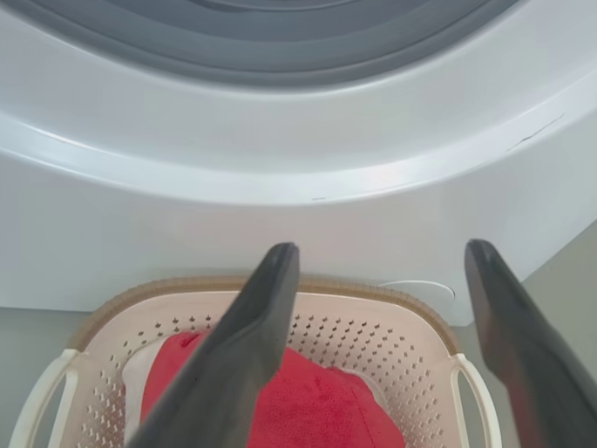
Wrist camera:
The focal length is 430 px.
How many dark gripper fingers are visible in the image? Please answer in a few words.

Two gripper fingers.

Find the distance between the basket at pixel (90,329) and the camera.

12.9 inches

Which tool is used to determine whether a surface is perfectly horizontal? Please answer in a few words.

A spirit level.

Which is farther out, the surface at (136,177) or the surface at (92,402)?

The surface at (92,402)

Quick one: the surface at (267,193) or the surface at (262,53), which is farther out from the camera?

The surface at (267,193)

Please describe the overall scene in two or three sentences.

A pale, perforated basket with a tan rim holds red and white fabric. Beyond it stands a white appliance with a large round, grey front section, which resembles a front-loading laundry machine. Two dark, blurred gripper fingers extend into the view from below.

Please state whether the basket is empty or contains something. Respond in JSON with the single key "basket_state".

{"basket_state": "contains something"}

